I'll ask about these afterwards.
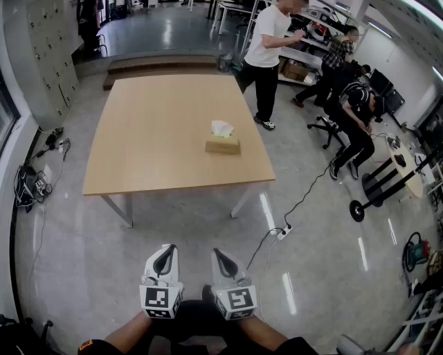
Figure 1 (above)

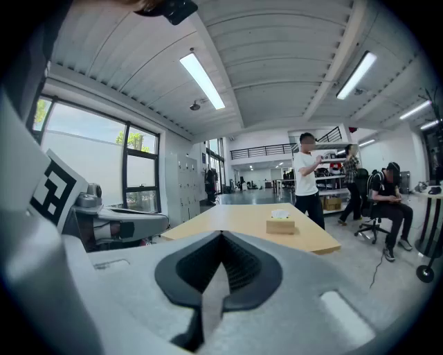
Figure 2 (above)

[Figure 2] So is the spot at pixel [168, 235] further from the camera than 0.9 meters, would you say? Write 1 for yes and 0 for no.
0

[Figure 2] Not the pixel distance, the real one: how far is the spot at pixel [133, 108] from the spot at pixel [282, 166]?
Approx. 5.90 meters.

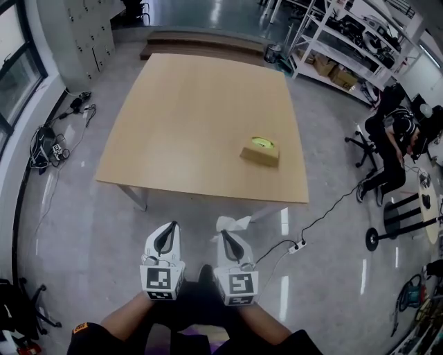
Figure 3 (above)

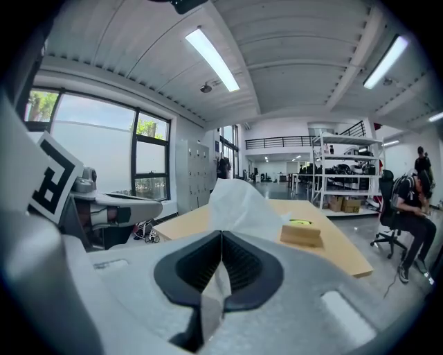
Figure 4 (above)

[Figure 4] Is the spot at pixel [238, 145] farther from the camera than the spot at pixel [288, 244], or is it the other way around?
The spot at pixel [238, 145].

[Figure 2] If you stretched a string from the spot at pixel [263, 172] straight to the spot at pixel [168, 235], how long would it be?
Approx. 5.26 meters.

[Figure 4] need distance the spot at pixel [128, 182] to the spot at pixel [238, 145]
Approx. 4.55 meters.

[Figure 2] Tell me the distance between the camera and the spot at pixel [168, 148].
Approx. 2.54 meters.

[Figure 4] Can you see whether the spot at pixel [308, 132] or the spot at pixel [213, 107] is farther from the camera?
The spot at pixel [308, 132].

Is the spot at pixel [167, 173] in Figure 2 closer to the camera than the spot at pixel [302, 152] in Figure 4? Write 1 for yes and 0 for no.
1

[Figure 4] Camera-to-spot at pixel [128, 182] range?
Approx. 1.68 meters.

